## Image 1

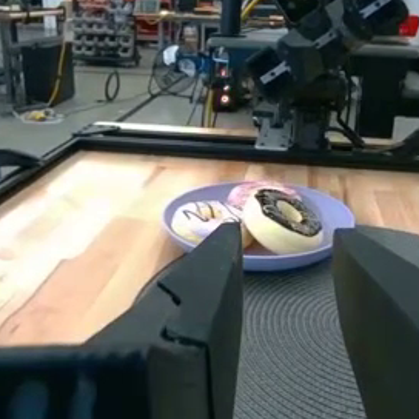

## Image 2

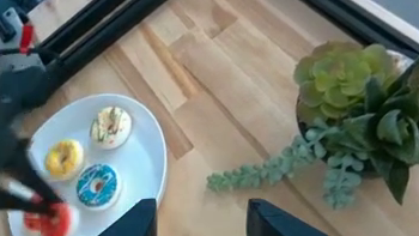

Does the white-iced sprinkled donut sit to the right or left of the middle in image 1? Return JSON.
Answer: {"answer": "right"}
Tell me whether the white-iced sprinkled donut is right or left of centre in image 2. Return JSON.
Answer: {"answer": "left"}
